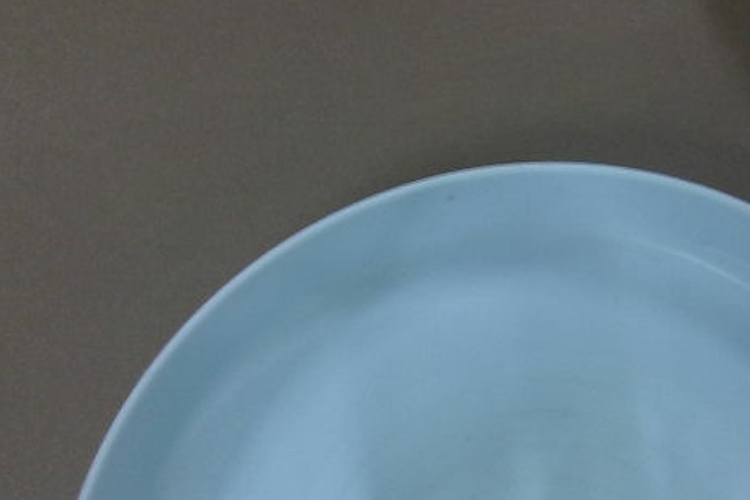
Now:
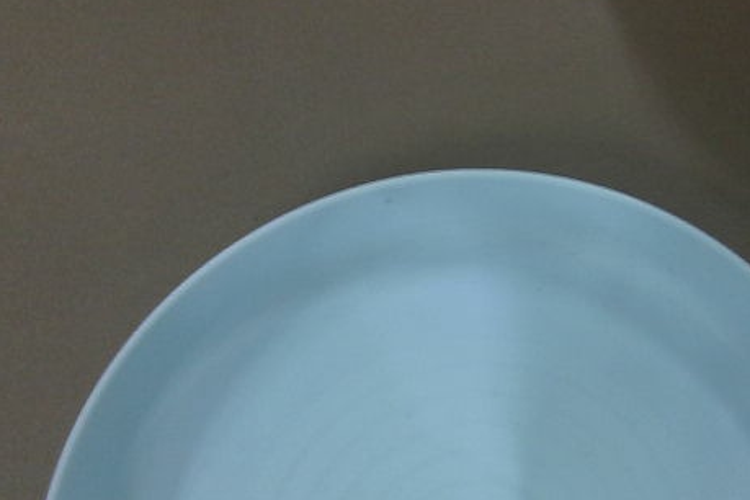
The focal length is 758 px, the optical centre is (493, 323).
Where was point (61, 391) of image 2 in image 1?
[84, 405]
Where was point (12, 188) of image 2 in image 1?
[31, 181]
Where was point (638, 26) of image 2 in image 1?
[726, 2]
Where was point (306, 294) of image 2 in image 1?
[355, 302]
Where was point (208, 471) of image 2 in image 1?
[245, 497]
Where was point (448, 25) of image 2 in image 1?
[514, 0]
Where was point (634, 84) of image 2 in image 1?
[722, 67]
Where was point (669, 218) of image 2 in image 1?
out of view
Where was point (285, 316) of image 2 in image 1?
[331, 325]
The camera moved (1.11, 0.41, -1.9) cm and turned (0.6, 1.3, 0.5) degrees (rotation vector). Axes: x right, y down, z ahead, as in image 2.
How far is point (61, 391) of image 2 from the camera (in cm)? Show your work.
Match in image 1: (84, 405)
Lens distortion: small
With the camera's turn undone = (84, 405) rotated by (-0.6, -1.3, -0.5) degrees = (62, 418)
Shift in y = 418 - 391 = 27 px
Pixels from centre = 418 - 323 = 95 px
Depth = (focal length × move down - pixels from centre × move ahead) / shift = (758 × 0.41 - 95 × (-1.9)) / 27 = (310.78 - (-180.5)) / 27 = 491.28 / 27 = 18.2 cm
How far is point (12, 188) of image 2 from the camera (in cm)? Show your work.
Match in image 1: (31, 181)
Lens distortion: small
With the camera's turn undone = (31, 181) rotated by (-0.6, -1.3, -0.5) degrees = (7, 191)
Shift in x = 7 - 12 = -5 px, too small to triangulate
Depth ≈ 17.8 cm
